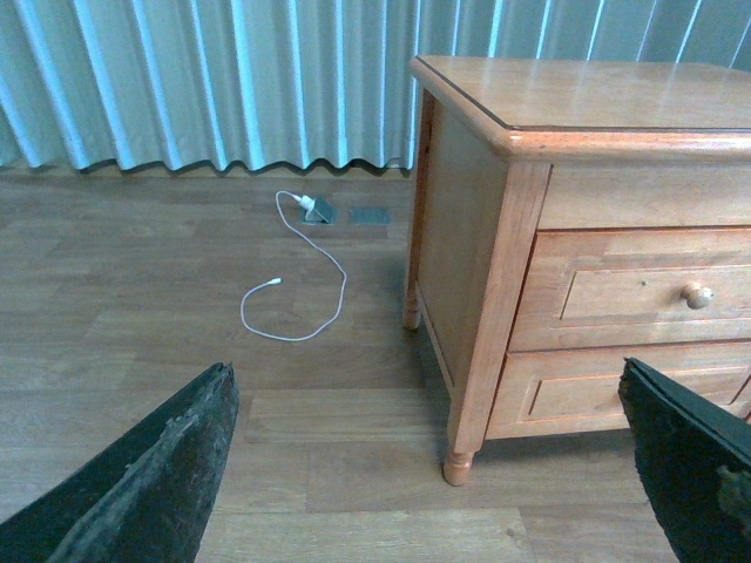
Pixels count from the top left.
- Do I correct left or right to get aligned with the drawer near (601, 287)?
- Right
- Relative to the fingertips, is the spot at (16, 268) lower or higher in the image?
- Higher
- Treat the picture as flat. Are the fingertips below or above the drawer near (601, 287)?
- Below
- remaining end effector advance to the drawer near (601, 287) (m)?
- 0.336 meters
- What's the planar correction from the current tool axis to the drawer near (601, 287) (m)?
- Right: 0.223 meters, down: 0.169 meters
